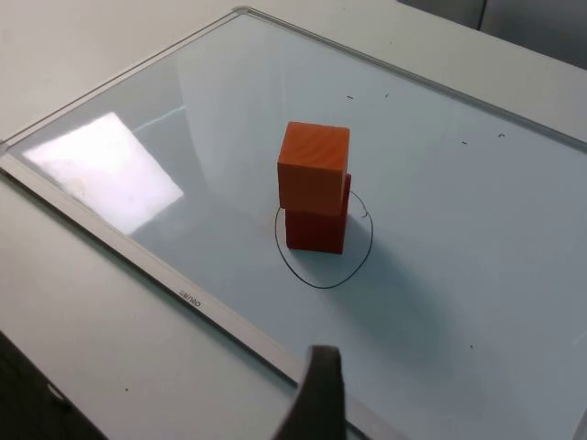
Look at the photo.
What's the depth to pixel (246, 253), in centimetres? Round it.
48
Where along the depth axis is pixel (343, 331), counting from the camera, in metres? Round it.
0.43
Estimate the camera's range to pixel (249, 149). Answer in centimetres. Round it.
57
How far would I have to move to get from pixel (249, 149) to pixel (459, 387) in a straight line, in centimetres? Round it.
31
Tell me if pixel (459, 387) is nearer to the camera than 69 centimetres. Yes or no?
Yes.
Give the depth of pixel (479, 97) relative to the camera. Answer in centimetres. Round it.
64
